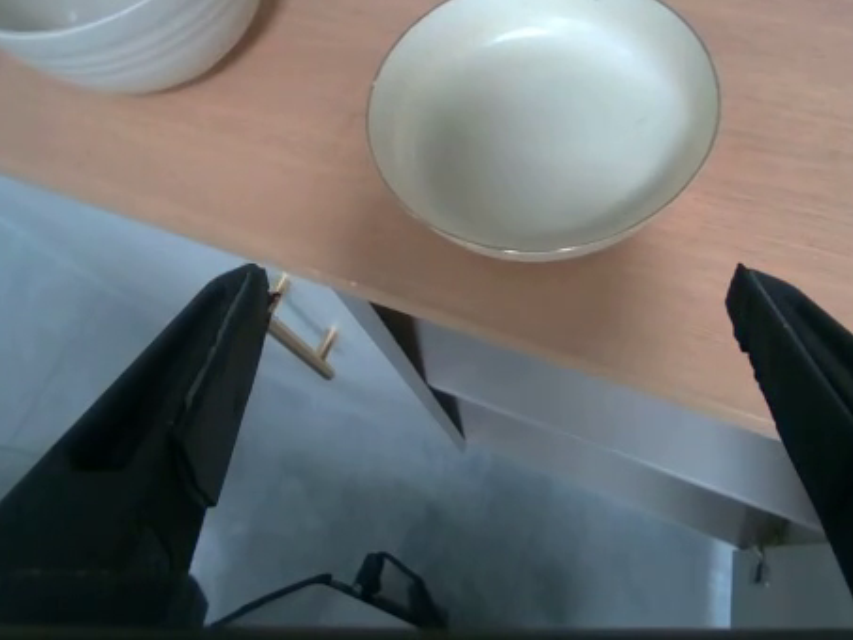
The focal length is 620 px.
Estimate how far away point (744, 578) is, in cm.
71.7
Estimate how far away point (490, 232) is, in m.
0.267
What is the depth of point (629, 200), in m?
0.264
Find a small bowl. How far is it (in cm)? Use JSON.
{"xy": [545, 100], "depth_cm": 29.6}
